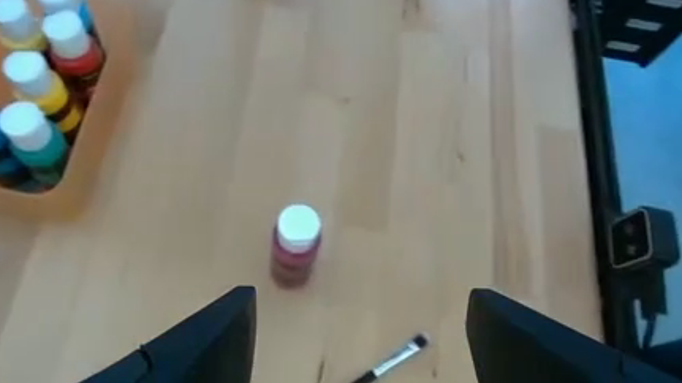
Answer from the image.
the white cap located at 299,223 distance from viewpoint (centimeters) = 32.7
the white cap located at 299,223 measured width (centimeters) = 2.7
